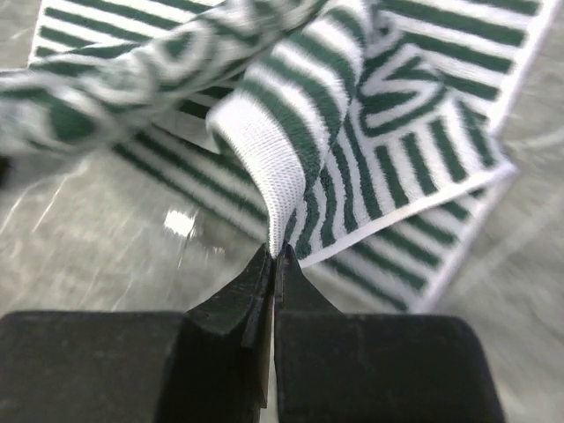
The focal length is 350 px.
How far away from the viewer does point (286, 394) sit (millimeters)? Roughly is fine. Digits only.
29
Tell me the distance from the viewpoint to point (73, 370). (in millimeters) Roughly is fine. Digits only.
30
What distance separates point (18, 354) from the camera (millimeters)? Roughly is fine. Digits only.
31
